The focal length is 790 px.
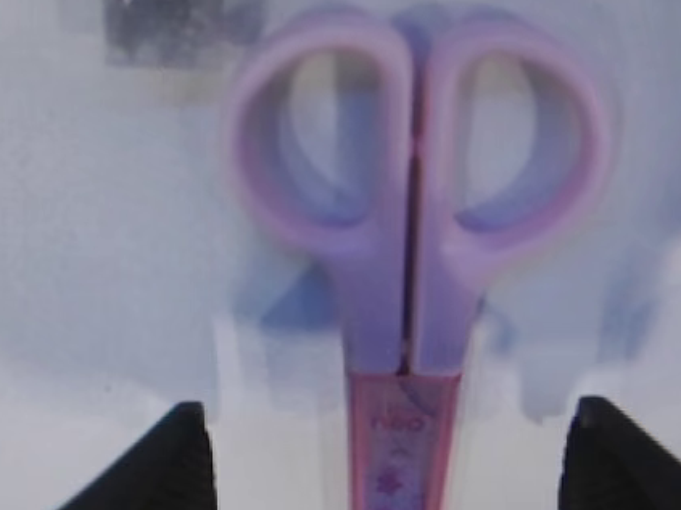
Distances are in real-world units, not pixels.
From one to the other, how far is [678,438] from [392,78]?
83mm

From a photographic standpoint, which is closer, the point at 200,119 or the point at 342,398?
the point at 200,119

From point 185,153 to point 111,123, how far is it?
0.01 m

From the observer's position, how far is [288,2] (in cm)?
10.5

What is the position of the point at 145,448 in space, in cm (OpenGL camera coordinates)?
(-2.5, -2.5, -10.3)

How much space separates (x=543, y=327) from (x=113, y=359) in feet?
0.24

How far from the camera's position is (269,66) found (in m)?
0.11

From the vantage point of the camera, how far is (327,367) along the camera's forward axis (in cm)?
13.4

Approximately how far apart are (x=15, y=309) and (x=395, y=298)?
0.205 feet

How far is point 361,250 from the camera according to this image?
0.12 metres

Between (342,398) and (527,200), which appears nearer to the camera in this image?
(527,200)

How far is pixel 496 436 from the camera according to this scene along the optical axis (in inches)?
5.47

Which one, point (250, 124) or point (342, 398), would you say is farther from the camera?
point (342, 398)

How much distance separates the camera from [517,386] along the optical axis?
0.437ft

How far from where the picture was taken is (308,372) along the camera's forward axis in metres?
0.14

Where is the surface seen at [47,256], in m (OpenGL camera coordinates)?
(-0.046, 0.000, -0.127)

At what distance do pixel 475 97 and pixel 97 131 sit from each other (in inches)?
2.13

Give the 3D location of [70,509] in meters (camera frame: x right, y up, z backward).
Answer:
(-0.029, -0.028, -0.089)

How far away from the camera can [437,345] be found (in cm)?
12.2

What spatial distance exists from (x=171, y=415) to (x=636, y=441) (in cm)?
6.3

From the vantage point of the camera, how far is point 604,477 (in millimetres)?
97
